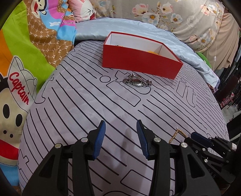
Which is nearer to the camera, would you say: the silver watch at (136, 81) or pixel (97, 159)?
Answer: pixel (97, 159)
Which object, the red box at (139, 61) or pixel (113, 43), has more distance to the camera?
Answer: pixel (113, 43)
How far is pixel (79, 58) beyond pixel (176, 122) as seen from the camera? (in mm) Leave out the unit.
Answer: 75
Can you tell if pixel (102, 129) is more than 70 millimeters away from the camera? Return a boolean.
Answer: true
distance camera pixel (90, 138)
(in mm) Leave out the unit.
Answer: 81
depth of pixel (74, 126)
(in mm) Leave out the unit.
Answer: 131
